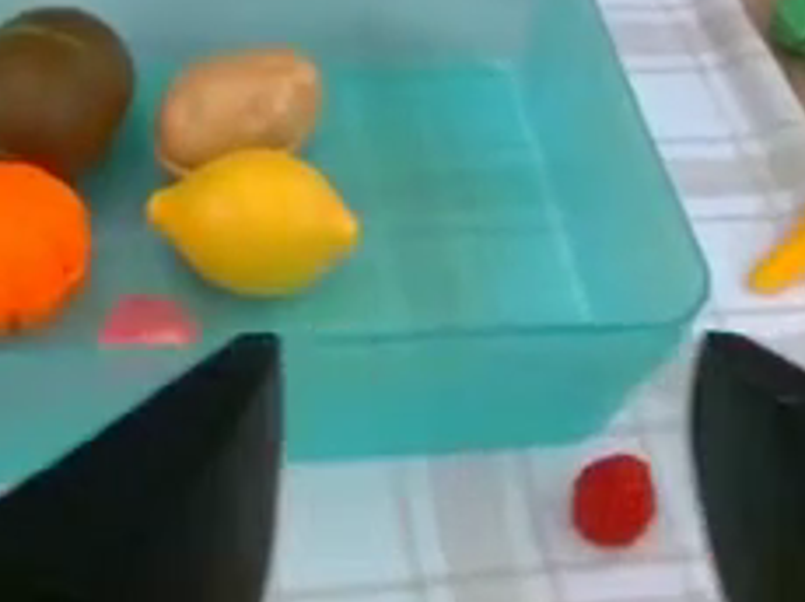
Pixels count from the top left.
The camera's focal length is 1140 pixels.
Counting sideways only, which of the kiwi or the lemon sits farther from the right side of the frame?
the kiwi
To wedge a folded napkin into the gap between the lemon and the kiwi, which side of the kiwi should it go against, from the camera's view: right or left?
right
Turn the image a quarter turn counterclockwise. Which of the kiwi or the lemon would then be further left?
the kiwi
